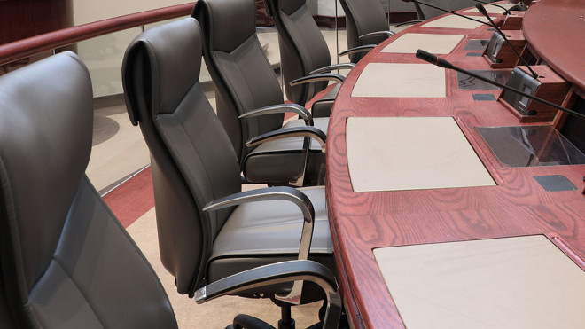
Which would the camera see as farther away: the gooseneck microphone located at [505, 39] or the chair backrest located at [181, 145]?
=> The gooseneck microphone.
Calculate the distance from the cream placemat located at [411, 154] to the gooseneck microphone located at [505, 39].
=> 0.92 m.
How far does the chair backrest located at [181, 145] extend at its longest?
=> 0.74 m.
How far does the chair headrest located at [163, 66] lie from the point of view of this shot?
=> 2.31 m.
